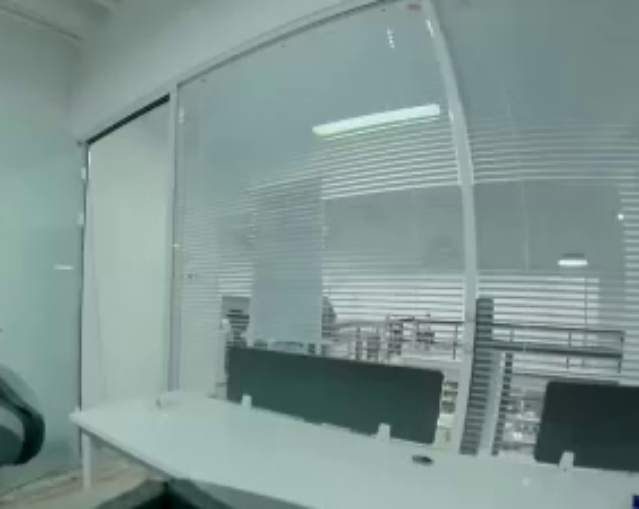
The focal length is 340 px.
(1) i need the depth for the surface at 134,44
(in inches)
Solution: 72.9 inches
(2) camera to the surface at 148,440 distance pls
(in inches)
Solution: 31.4 inches
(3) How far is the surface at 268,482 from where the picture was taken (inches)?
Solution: 27.7 inches
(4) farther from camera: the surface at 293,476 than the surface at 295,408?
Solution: nope
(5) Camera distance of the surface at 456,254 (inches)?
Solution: 44.4 inches
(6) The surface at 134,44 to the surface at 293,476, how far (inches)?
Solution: 97.1 inches
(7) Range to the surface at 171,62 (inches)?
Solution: 66.8 inches
